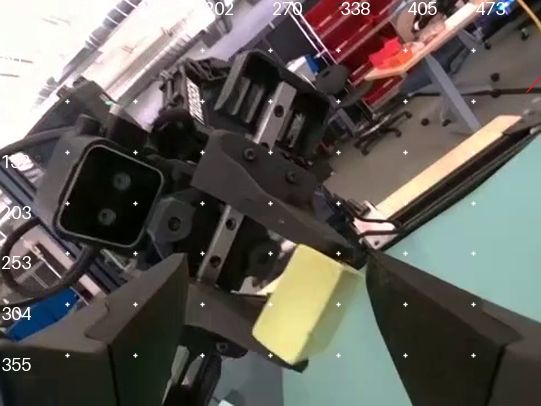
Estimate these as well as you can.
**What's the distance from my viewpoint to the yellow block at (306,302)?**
11.3 cm.

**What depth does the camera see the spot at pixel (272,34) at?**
408.3 cm.

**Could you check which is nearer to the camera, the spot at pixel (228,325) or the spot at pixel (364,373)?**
The spot at pixel (228,325).

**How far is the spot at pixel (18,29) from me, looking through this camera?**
304.1 cm.

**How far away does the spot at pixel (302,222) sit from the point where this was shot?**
14.0 cm.

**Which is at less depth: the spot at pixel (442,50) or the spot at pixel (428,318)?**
The spot at pixel (428,318).

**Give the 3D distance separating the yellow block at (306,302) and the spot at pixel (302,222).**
3.6 cm.

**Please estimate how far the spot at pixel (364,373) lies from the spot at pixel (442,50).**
304.1 cm.

